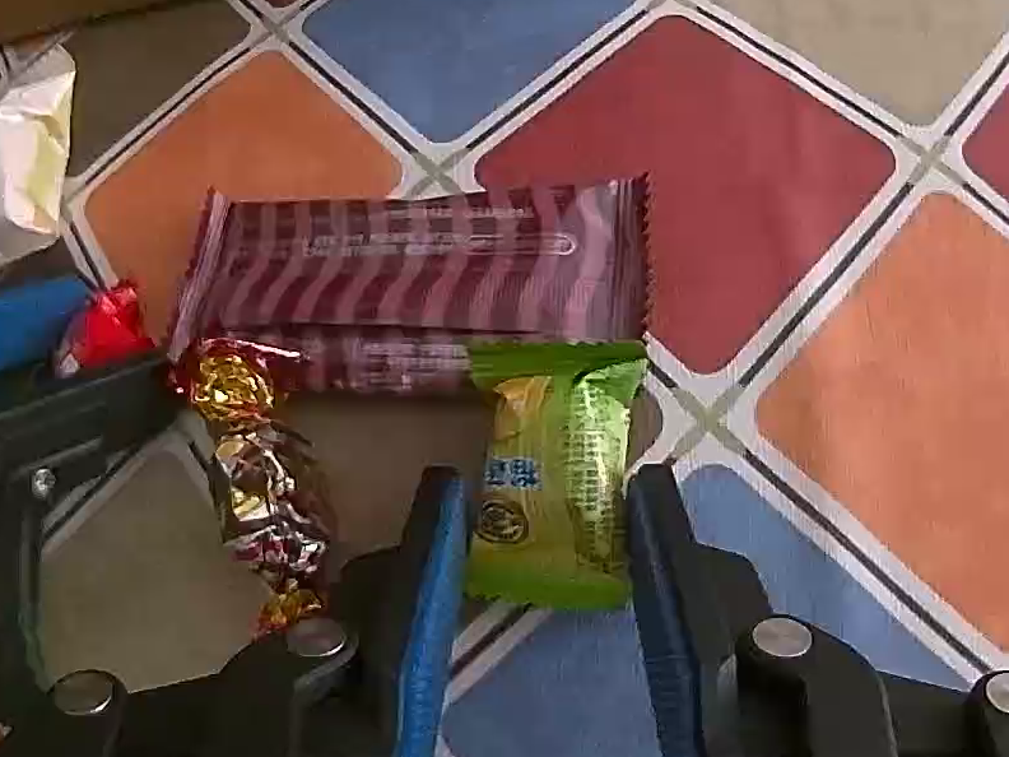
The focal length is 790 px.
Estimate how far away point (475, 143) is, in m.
0.17
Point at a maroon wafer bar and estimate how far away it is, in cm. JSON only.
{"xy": [381, 288], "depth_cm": 14.3}
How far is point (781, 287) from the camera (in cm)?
14.3
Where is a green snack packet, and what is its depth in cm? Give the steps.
Pixel: (551, 524)
Endpoints: (553, 606), (557, 343)
Apparent size = sqrt((557 - 553)^2 + (606 - 343)^2) = 263 px
Real size: about 4.1 cm
Depth = focal length * real size / apparent size = 790 * 4.1 / 263 = 12.3 cm
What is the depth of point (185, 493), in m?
0.14
